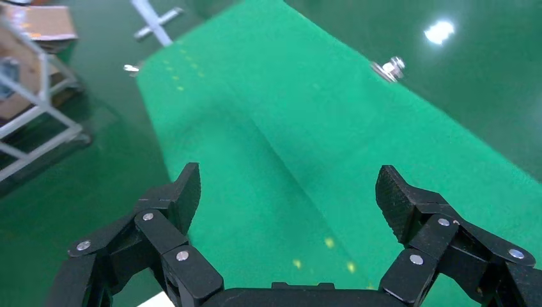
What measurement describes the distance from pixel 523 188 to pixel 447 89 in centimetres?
25.3

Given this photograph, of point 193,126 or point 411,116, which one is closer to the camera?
point 411,116

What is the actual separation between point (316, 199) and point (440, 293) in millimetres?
254

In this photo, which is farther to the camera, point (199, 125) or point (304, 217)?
point (199, 125)

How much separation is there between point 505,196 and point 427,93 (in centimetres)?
26.6

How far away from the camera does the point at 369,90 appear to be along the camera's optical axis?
653 millimetres

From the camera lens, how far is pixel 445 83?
2.015 ft

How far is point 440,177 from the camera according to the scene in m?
0.508

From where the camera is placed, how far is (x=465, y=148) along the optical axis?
51.7cm

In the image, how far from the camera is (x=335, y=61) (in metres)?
0.739

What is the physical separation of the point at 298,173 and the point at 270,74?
33.6cm

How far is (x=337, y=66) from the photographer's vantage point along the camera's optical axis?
728 millimetres

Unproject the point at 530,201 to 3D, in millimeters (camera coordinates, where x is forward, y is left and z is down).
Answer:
(442, -412, 72)

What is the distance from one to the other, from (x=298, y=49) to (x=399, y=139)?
41.4cm

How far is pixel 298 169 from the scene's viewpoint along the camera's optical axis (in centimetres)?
61.8

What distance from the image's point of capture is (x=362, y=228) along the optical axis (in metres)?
0.513

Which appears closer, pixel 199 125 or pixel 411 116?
pixel 411 116

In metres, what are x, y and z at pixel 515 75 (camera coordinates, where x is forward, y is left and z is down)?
(0.566, -0.497, -0.167)

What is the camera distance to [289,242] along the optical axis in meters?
0.547

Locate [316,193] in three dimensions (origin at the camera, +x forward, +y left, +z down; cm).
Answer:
(57.5, -8.9, 7.6)

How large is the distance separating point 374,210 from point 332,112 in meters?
0.257
